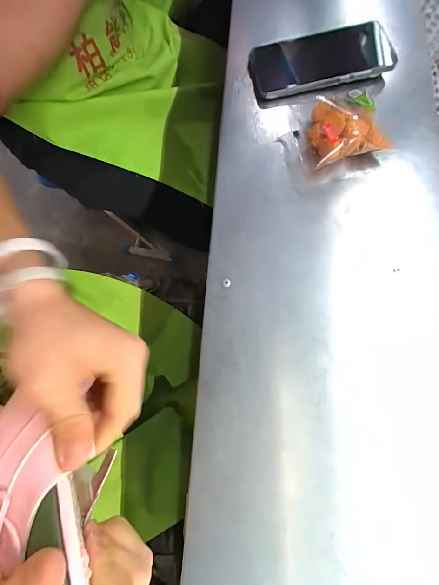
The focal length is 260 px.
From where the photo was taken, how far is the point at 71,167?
1.581 ft

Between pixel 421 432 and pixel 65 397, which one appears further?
pixel 421 432

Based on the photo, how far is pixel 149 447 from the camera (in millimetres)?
394

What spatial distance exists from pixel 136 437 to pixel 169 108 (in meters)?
0.575

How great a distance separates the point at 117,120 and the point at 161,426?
54.0 cm

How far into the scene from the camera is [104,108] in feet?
1.471

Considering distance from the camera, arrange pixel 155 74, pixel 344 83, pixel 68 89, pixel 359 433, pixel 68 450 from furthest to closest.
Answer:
1. pixel 155 74
2. pixel 68 89
3. pixel 344 83
4. pixel 359 433
5. pixel 68 450

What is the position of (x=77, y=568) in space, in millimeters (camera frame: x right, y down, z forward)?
(-69, 135, 125)

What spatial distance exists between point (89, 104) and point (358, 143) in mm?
431

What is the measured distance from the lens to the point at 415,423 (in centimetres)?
25.2

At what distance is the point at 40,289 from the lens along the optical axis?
187 mm

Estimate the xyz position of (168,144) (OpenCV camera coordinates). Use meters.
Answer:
(-0.101, -0.288, 0.507)

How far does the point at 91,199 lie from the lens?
55.5 centimetres

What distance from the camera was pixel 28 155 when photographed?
19.76 inches

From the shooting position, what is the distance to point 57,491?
14.6cm

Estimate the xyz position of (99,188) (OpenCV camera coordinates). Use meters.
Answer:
(-0.241, -0.207, 0.519)

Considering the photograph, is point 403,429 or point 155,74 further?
point 155,74

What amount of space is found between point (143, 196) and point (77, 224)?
703 millimetres

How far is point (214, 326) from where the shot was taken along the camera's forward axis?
24.8 centimetres

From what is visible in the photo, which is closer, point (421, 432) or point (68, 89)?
point (421, 432)

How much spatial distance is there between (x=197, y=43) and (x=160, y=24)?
0.082 meters

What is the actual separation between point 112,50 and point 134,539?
2.139ft

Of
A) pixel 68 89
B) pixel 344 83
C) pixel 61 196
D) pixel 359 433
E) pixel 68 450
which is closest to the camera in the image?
pixel 68 450
